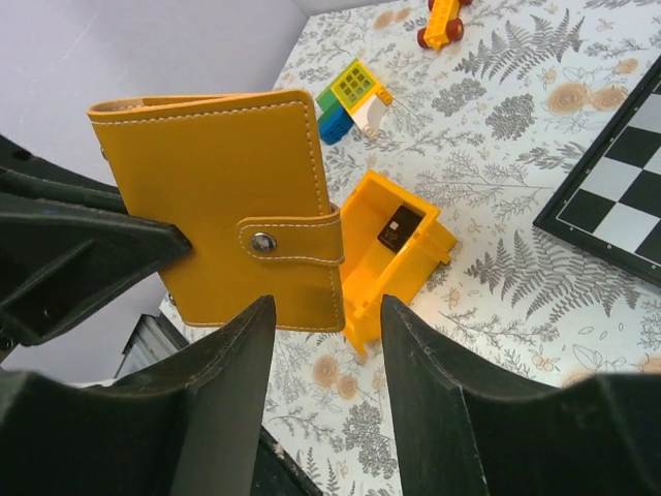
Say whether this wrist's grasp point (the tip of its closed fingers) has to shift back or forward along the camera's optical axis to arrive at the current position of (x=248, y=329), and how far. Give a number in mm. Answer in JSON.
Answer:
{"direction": "back", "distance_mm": 41}

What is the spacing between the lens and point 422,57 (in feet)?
1.999

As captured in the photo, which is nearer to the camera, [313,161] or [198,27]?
[313,161]

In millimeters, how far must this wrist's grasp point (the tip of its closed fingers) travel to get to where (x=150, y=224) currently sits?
75

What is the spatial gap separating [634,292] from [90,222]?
406 mm

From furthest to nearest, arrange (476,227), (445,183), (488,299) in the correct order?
(445,183), (476,227), (488,299)

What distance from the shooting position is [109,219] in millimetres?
155

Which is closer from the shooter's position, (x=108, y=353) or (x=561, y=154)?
(x=561, y=154)

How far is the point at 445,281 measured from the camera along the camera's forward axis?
1.511 ft

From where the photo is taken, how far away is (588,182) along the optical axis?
0.380m

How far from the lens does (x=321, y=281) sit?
0.534ft

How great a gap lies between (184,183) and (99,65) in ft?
2.314

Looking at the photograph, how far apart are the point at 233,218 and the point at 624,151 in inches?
15.17

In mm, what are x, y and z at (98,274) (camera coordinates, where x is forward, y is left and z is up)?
(168, 97, -9)

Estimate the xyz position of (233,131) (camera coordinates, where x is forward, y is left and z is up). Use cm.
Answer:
(12.9, 3.1, 3.9)

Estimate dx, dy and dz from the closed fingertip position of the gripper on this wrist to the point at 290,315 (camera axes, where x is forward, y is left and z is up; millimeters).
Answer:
(26, 16, -8)

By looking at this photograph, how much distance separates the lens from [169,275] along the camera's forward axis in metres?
0.173

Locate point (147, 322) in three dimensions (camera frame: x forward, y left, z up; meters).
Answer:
(0.854, 0.390, -0.150)

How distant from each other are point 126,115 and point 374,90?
1.733 ft

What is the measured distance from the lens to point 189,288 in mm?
177

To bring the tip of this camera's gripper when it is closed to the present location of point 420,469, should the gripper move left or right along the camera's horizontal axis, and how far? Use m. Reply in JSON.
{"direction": "right", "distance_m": 0.021}

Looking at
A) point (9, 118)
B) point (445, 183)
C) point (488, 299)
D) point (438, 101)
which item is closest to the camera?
point (488, 299)

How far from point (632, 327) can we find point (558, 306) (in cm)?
5.9

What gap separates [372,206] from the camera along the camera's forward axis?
1.661ft

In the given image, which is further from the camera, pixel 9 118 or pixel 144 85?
pixel 144 85

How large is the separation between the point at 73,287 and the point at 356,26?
0.741 meters

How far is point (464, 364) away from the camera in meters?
0.085
